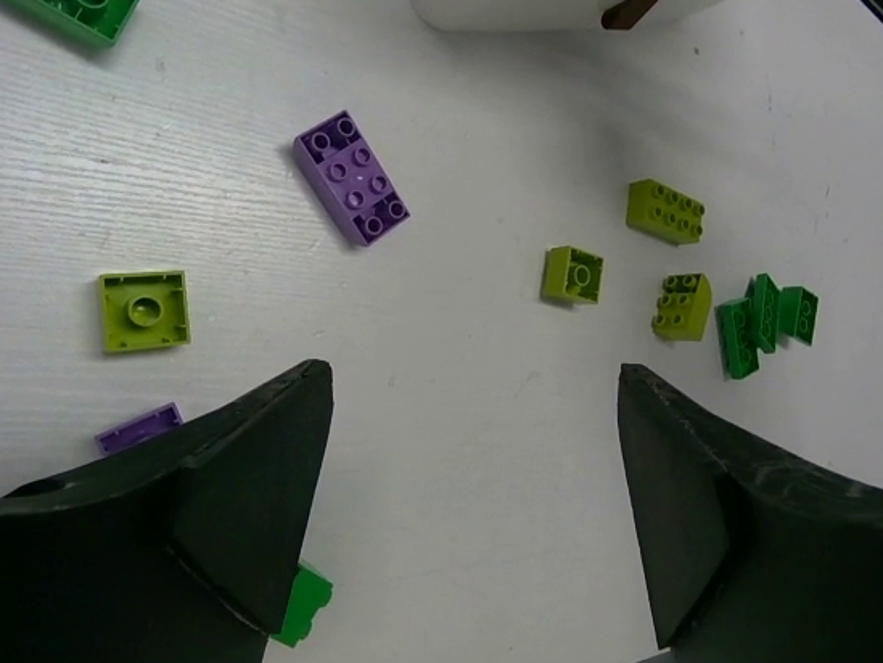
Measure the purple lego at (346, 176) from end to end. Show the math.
True size ≈ 6.3 cm
Opposite edges: (315, 127), (383, 234)
Apparent size = √((383 − 315)² + (234 − 127)²) = 127 px
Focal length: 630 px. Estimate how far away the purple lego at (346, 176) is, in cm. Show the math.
Distance = focal length × true size / apparent size = 630 × 6.3 / 127 = 31.3 cm
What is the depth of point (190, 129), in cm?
29.4
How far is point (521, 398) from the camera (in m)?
0.405
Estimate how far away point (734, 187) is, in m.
0.546
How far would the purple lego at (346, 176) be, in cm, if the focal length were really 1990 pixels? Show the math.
Distance = focal length × true size / apparent size = 1990 × 6.3 / 127 = 98.7 cm
